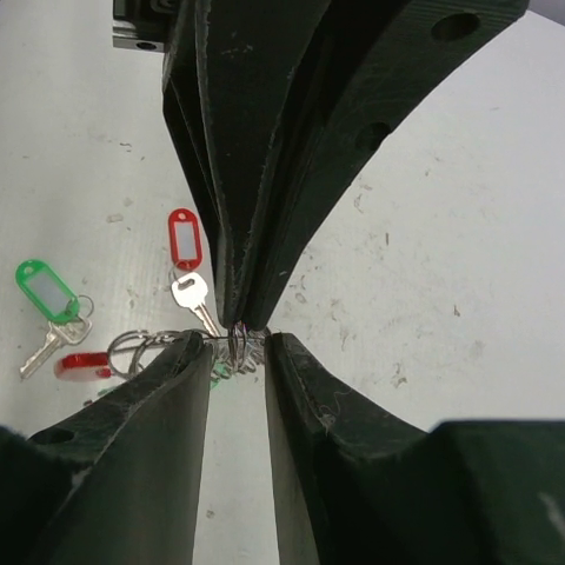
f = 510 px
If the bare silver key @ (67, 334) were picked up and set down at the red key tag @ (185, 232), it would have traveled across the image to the right.
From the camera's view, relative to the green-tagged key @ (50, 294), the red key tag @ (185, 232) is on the right.
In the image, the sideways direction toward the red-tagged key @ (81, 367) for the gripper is left.
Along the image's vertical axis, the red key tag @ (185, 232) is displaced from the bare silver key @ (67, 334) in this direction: up.
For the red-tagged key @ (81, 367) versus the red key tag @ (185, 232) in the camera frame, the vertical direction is down.
